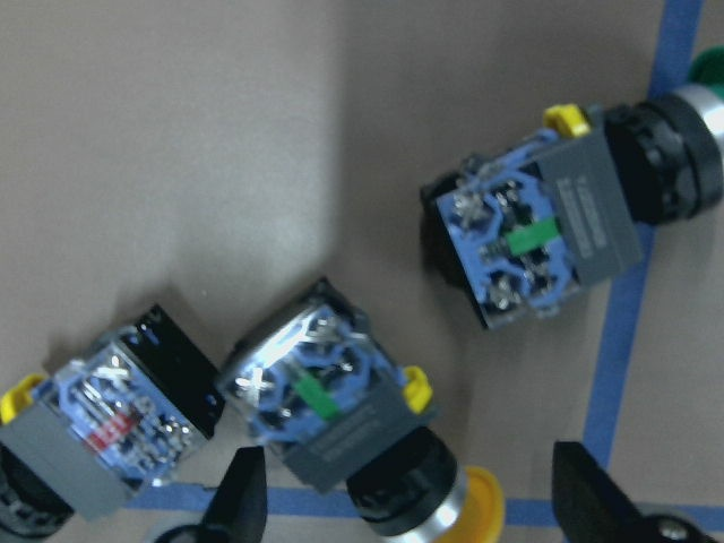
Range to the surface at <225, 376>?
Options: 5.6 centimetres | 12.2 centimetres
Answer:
12.2 centimetres
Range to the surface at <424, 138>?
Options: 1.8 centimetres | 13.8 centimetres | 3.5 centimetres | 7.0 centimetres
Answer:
13.8 centimetres
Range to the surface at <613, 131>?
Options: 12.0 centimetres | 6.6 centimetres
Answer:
12.0 centimetres
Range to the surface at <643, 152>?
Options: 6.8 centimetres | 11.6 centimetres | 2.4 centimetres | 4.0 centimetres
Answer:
11.6 centimetres
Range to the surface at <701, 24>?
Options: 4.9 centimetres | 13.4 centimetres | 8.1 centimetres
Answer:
13.4 centimetres
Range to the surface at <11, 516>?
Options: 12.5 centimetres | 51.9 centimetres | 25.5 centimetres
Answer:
12.5 centimetres
